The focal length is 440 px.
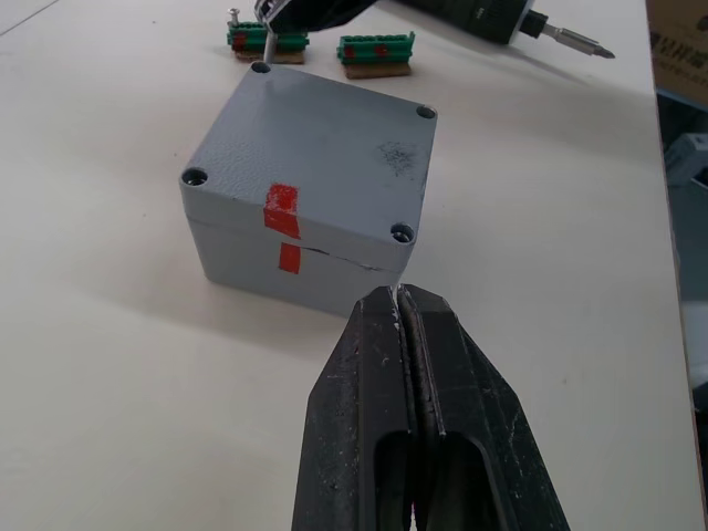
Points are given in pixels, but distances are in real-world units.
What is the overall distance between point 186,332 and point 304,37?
7.72 inches

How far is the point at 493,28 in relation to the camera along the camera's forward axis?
30.7 cm

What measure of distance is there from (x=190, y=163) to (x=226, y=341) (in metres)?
0.068

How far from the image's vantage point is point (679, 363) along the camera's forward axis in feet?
0.633

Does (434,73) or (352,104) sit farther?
(434,73)

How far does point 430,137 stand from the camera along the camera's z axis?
0.529 ft

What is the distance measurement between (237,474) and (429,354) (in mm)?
104

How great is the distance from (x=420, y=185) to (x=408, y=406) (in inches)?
3.82

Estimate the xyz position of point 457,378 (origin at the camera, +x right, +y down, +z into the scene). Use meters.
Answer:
(0.015, 0.017, 0.064)

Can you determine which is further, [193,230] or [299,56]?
[299,56]

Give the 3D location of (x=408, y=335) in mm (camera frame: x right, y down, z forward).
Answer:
(9, 13, 76)

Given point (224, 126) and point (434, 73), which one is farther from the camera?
point (434, 73)

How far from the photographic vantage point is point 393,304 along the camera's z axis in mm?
82

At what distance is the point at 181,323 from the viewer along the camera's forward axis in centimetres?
16.6

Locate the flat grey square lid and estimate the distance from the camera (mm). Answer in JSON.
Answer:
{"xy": [322, 137], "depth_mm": 151}

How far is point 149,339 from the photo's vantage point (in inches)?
6.34

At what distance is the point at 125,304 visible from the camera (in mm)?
167

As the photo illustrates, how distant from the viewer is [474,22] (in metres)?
0.305
